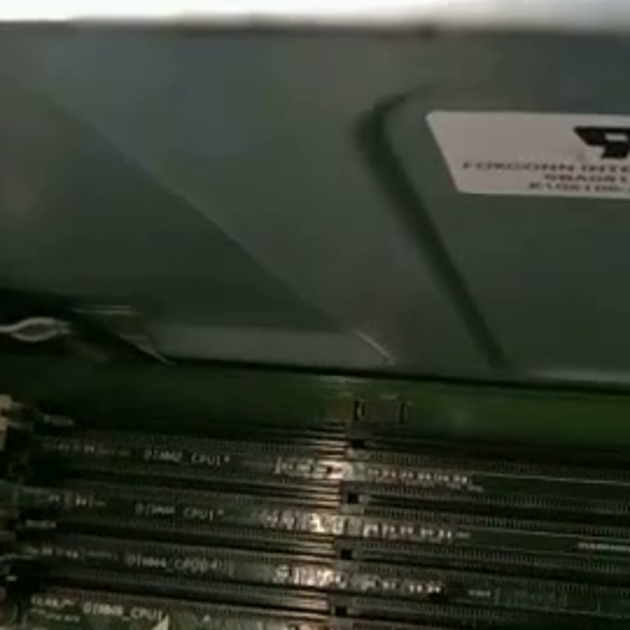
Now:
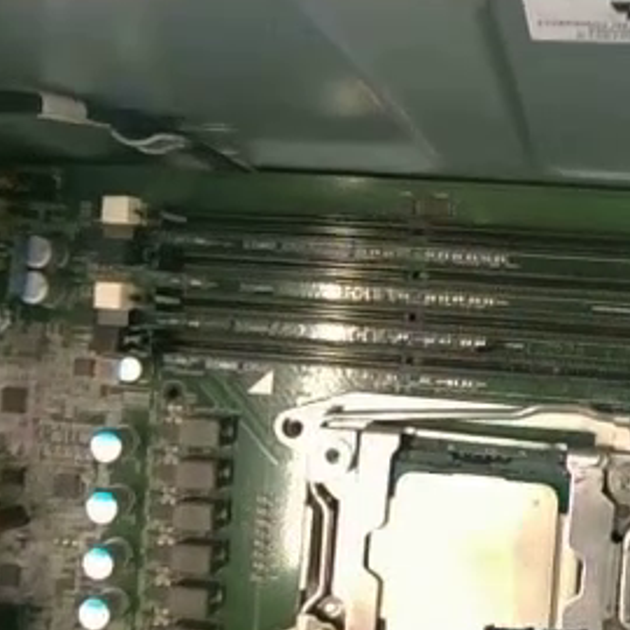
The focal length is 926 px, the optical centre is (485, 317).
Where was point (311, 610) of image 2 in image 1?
out of view
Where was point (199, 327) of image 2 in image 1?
[78, 560]
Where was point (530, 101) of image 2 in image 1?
[480, 284]
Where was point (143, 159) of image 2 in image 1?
[23, 347]
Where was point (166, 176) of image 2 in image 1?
[59, 367]
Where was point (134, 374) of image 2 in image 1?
out of view
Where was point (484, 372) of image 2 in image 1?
[438, 628]
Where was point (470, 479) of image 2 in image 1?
out of view
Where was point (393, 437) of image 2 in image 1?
out of view
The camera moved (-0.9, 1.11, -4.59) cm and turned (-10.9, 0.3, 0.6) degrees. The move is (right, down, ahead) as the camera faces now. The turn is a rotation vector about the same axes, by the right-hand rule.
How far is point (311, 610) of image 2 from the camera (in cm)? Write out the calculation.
Match in image 1: out of view, so can't triangulate
Depth ≈ 22.5 cm
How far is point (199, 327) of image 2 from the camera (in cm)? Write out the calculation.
Match in image 1: (78, 560)
Lens distortion: small
Without the rotation = (78, 560) rotated by (10.9, -0.3, -0.6) degrees = (87, 383)
Shift in x = 87 - 199 = -112 px
Pixels from centre = 87 - 485 = -398 px
Depth = (focal length × move right - pixels from centre × move ahead) / shift = (926 × (-0.9) - (-398) × (-4.59)) / (-112) = (-833.4 - 1826.82) / (-112) = -2660.22 / (-112) = 23.8 cm
